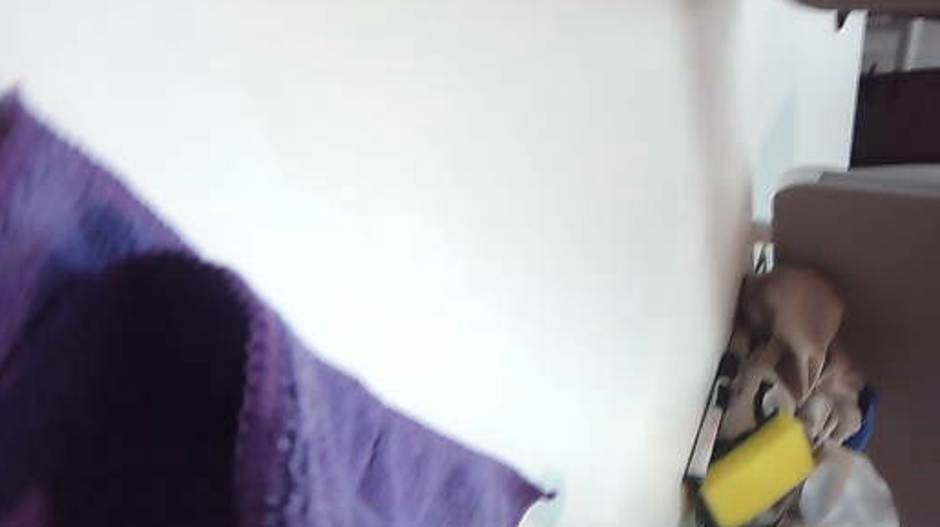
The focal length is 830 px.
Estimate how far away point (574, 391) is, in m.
0.41
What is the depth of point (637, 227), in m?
0.45
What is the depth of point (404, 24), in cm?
21.2
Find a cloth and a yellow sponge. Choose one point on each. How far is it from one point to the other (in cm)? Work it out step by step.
Cloth: at (83, 462), depth ≈ 13.9 cm
Yellow sponge: at (771, 462), depth ≈ 75.4 cm
Gap across the image ≈ 42.3 cm
Depth gap = 75.4 − 13.9 = 61.5 cm
Distance = √(gap across the image² + depth gap²) = √(42.3² + 61.5²) = 74.6 cm
